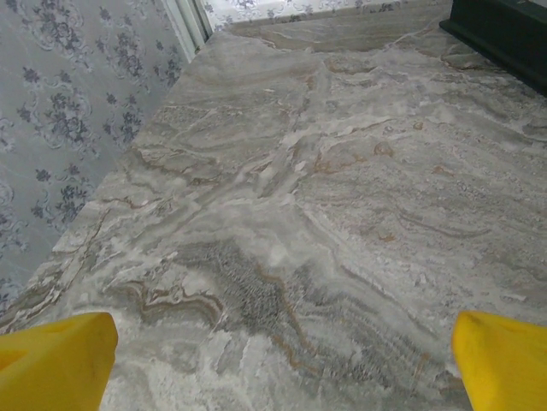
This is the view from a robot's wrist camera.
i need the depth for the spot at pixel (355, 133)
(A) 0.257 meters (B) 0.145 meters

(A) 0.257 meters

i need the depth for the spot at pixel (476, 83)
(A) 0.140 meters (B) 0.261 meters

(B) 0.261 meters

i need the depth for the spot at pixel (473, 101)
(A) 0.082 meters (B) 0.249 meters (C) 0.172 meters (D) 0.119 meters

(B) 0.249 meters

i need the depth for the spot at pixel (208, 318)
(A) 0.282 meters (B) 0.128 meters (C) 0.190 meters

(C) 0.190 meters

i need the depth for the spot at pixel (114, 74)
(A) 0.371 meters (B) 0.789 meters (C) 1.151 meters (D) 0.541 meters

(A) 0.371 meters

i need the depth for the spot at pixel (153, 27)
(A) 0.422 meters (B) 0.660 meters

(A) 0.422 meters

